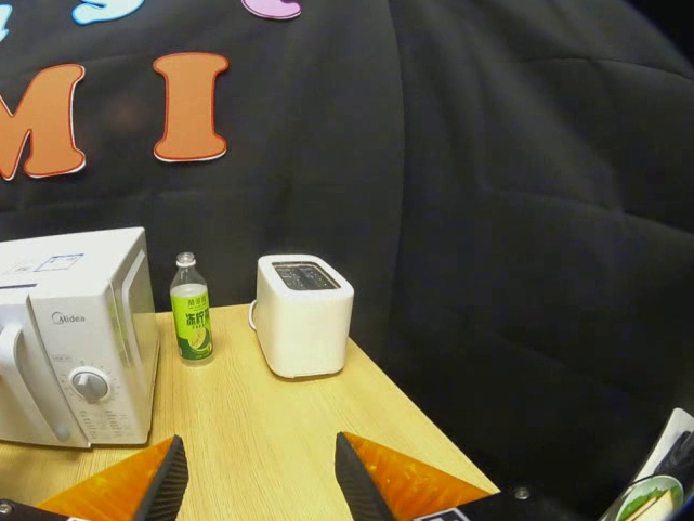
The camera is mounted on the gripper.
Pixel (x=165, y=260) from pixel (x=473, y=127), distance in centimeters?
77.7 cm
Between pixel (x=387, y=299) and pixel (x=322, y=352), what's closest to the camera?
pixel (x=322, y=352)
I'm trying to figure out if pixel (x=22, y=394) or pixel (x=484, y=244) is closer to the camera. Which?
pixel (x=22, y=394)
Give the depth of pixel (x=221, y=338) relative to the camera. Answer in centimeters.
62.4 cm
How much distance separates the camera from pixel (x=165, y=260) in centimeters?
66.6 cm
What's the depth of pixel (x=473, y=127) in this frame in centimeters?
69.9 cm
